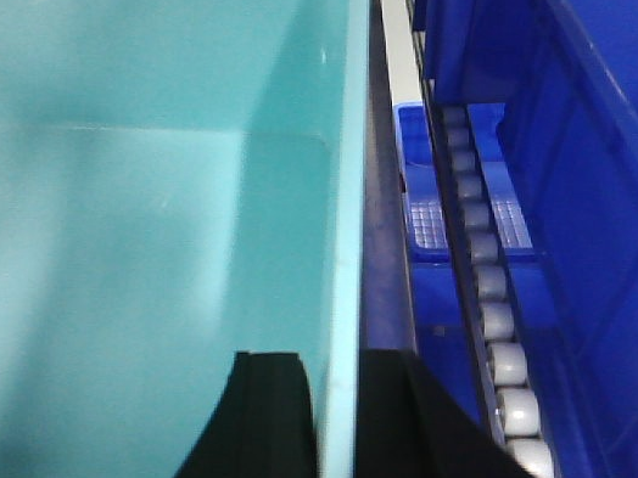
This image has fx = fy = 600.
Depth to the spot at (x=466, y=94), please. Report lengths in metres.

approx. 0.611 m

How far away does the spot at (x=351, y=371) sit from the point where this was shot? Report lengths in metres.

approx. 0.101 m

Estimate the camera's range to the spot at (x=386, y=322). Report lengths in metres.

approx. 0.358 m

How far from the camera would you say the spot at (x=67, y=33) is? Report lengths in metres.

approx. 0.197 m

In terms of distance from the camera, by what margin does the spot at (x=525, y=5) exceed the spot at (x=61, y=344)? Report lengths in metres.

approx. 0.317 m

